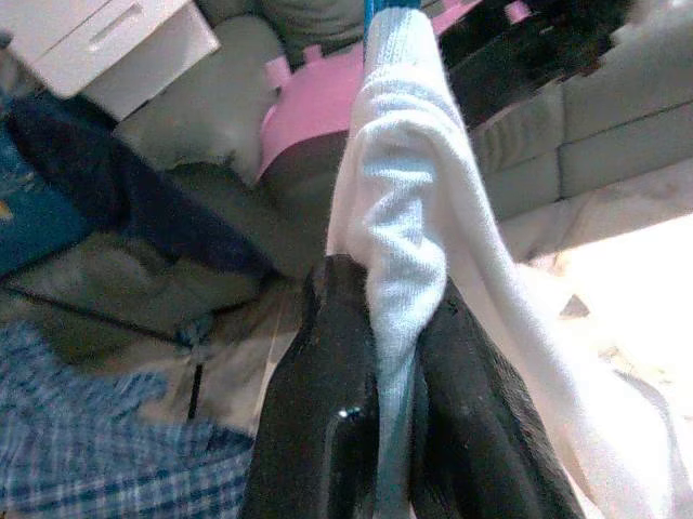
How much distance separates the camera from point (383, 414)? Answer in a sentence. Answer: As far as I can tell, point (383, 414) is 6.5 centimetres from the camera.
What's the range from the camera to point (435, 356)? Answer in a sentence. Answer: The distance between the lens and point (435, 356) is 6.2 centimetres.
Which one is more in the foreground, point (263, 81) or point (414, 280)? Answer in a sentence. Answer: Of point (263, 81) and point (414, 280), the one in front from the camera's view is point (414, 280).
